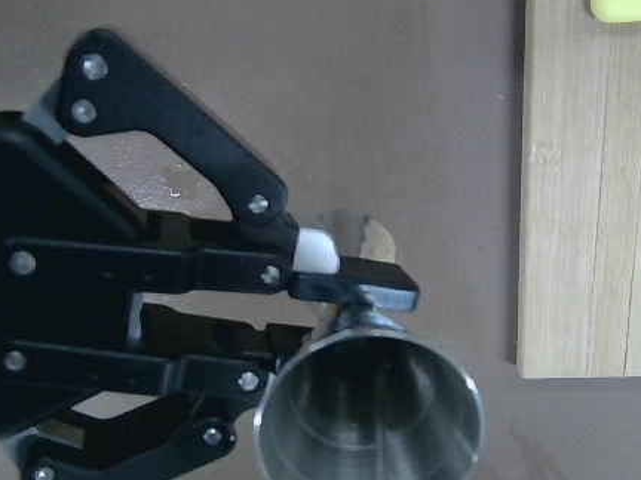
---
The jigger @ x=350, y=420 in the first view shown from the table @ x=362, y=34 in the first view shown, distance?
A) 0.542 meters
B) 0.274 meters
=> B
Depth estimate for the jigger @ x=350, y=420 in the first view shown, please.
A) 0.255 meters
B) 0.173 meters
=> B
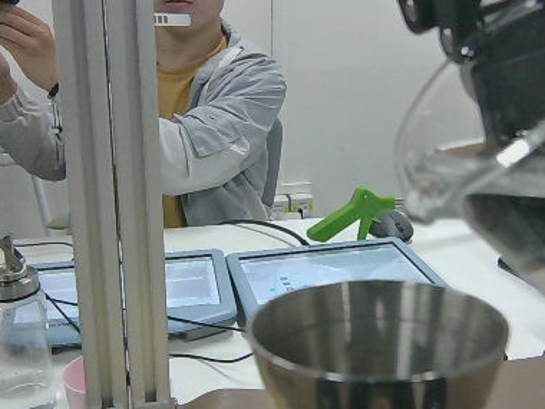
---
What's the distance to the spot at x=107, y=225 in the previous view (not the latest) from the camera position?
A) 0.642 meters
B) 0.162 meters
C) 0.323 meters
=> B
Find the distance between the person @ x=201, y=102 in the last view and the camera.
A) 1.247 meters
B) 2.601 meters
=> A
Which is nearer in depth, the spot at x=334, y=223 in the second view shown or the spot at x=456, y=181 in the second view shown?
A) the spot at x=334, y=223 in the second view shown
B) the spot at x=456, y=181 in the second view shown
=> B
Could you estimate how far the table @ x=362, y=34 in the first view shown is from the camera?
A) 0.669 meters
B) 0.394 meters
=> B
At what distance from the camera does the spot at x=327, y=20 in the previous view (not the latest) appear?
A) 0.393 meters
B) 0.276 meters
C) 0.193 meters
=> A
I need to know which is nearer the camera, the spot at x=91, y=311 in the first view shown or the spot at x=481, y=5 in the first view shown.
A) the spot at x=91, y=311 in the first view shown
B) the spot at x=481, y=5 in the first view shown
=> A
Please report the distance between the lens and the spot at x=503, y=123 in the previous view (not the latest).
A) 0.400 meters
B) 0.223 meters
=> A
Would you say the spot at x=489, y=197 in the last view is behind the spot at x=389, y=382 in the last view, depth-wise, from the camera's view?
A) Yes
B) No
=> A
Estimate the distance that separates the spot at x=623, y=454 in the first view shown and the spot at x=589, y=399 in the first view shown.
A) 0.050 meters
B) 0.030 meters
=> A
